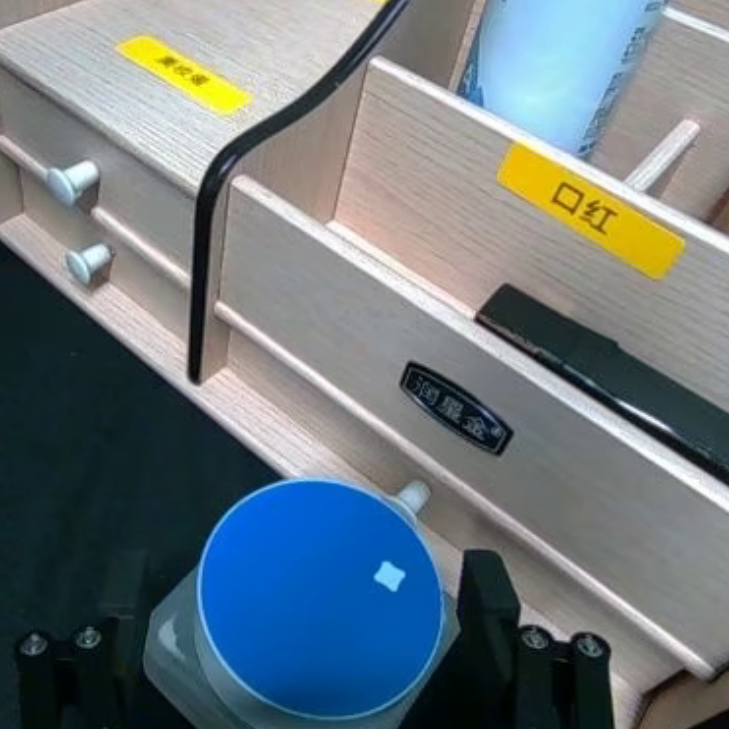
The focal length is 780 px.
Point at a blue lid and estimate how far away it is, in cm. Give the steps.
Pixel: (317, 582)
Edges: (197, 600), (441, 600)
Size in the image = 441 - 197 = 244 px
Physical size ≈ 5.3 cm
Depth = focal length · physical size / size in the image = 780 · 5.3 / 244 = 16.9 cm
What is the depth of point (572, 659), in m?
0.132
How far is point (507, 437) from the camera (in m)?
0.179
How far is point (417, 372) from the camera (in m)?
0.188
